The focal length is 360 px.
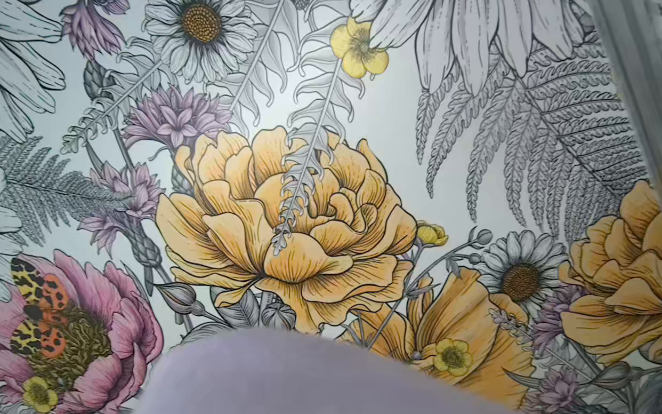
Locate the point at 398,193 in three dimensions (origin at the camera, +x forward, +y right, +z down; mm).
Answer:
(477, 92, -13)

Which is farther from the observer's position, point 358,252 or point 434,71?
point 358,252

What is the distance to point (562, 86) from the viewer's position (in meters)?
0.43

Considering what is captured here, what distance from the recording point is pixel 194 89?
1.598ft

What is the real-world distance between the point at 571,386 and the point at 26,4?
0.87 meters

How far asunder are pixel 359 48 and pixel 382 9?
0.05m

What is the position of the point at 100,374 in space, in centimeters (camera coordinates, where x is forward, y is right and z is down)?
(57.6, -37.2, 25.5)

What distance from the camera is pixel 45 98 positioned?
0.51 meters

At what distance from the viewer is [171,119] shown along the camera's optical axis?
49.7 centimetres

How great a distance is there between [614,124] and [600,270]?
181mm

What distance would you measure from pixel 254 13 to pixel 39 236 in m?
0.42

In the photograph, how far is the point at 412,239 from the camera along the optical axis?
0.48 m

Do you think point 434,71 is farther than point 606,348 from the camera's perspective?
No

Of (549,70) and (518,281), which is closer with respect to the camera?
(549,70)

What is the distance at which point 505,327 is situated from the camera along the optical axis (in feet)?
1.61

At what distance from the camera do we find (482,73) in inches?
17.39

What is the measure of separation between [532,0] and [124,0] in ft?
1.54

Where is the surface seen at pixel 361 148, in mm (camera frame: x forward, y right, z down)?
(474, 40, -66)

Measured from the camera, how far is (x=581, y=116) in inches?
17.14

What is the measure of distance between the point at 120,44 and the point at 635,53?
1.946 ft

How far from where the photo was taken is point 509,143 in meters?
0.45
